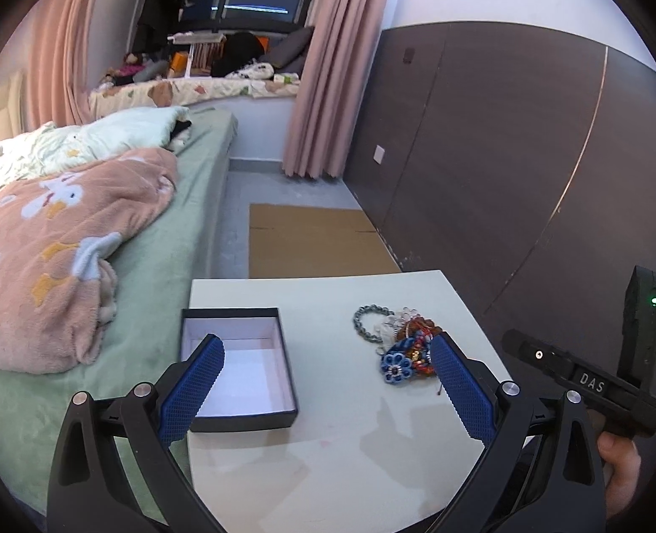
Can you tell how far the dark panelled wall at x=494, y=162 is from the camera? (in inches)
~26.4 inches.
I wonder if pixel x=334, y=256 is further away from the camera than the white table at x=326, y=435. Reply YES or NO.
YES.
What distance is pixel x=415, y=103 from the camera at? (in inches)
~39.8 inches.
